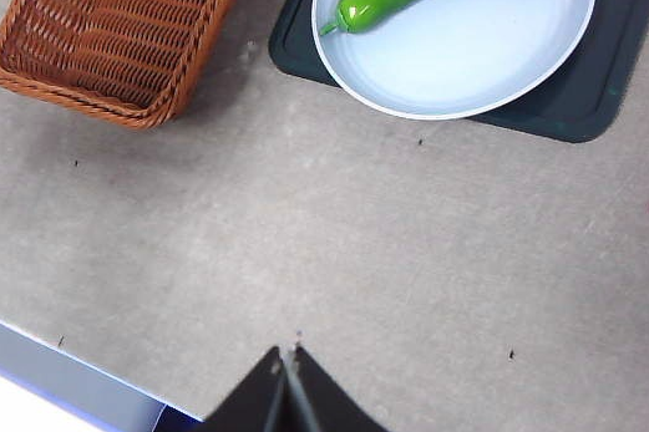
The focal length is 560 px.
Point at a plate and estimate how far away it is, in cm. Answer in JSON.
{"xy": [473, 45], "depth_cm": 42.1}
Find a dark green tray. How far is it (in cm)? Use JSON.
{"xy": [573, 105], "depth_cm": 39.4}
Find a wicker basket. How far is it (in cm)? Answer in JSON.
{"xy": [106, 36], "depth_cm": 51.4}
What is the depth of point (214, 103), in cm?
48.1
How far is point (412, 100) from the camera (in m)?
0.424
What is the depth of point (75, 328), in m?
0.471
